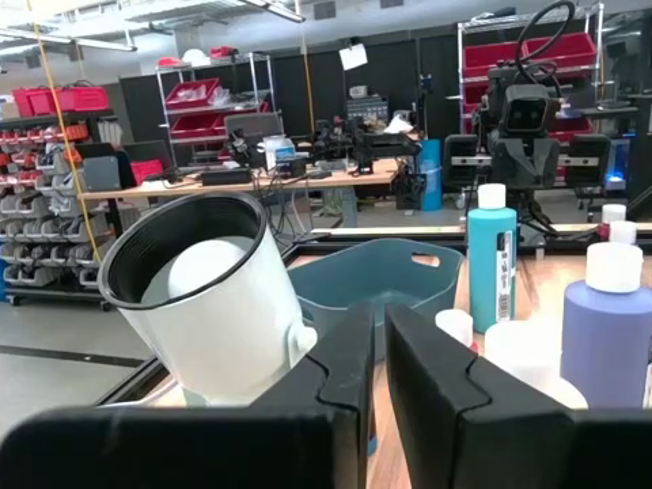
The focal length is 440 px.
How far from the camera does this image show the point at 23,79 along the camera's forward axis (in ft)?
17.108

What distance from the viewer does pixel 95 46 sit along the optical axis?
5161mm

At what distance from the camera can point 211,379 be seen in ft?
0.884

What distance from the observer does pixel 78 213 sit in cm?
268.2

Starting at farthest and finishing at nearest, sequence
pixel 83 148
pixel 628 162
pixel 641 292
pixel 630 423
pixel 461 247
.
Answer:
pixel 628 162
pixel 83 148
pixel 461 247
pixel 641 292
pixel 630 423

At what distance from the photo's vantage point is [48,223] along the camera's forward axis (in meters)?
2.821

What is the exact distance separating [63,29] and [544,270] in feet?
19.903

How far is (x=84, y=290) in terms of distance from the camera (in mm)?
2912

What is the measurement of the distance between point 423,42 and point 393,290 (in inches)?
176.72

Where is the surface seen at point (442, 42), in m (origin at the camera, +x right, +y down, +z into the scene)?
(1.177, -2.037, 4.401)

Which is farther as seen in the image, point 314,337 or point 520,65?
point 520,65

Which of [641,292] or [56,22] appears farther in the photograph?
[56,22]

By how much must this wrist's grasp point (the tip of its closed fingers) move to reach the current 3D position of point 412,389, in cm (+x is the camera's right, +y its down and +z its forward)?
(0.2, 0.6, -3.1)

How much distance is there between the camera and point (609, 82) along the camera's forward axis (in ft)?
12.647

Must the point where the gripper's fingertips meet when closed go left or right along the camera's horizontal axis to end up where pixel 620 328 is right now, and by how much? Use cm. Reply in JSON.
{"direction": "right", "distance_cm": 16.1}

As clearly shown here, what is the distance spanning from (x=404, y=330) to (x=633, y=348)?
0.244 metres

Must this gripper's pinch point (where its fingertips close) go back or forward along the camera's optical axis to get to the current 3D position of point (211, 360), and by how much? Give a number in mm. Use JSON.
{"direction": "forward", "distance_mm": 152}

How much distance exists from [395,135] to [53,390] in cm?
201.7

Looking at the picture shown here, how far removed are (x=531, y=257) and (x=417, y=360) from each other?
0.696m

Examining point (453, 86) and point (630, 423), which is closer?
point (630, 423)

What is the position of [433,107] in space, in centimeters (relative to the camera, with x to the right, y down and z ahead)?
(110.7, -139.2, 445.7)

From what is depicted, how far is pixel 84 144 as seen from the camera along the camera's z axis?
255.4cm

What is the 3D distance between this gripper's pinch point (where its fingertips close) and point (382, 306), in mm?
472

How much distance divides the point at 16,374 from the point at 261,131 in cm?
217.4

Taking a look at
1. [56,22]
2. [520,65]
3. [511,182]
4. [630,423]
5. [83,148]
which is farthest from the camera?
[56,22]

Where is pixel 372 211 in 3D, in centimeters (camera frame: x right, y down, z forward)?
(42.6, -29.8, 395.7)

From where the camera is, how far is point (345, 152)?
241.6 centimetres
